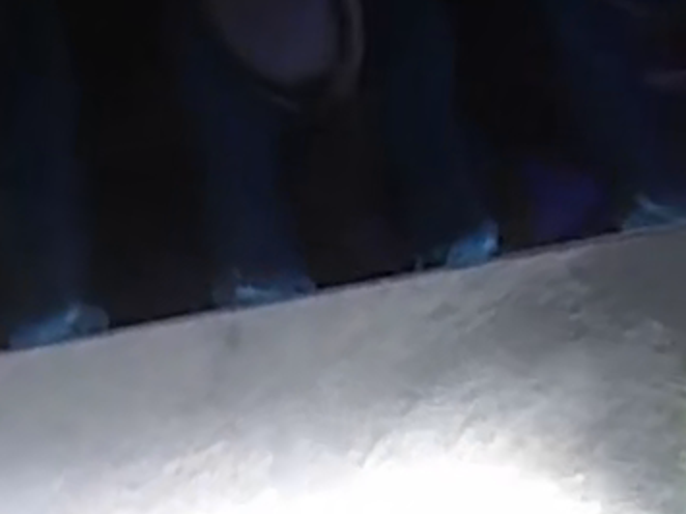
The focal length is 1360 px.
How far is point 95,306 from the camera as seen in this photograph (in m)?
0.61

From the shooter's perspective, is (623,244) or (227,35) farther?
(227,35)

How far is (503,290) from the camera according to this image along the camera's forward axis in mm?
561

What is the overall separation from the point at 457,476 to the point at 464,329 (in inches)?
2.49

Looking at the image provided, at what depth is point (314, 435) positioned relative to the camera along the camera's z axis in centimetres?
53.1

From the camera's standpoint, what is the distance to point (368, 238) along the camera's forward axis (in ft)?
2.09

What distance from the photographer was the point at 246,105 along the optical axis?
26.31 inches

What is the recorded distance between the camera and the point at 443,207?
63.9 cm

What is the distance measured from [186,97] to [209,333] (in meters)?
0.17

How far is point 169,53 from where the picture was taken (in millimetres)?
704

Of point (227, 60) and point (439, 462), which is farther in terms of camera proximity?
point (227, 60)

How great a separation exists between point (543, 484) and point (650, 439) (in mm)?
46

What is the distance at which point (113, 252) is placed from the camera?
24.69 inches

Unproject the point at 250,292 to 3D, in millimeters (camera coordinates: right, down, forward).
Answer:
(-41, 16, 604)

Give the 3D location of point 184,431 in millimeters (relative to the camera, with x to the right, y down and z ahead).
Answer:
(-62, 69, 534)

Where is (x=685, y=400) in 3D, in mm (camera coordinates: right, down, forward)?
(134, 56, 534)

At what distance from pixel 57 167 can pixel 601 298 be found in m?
0.27

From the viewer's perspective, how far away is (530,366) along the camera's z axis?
1.783ft

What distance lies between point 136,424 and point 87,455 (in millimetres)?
22

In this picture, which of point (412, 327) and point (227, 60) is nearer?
point (412, 327)

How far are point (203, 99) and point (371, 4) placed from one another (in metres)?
0.10
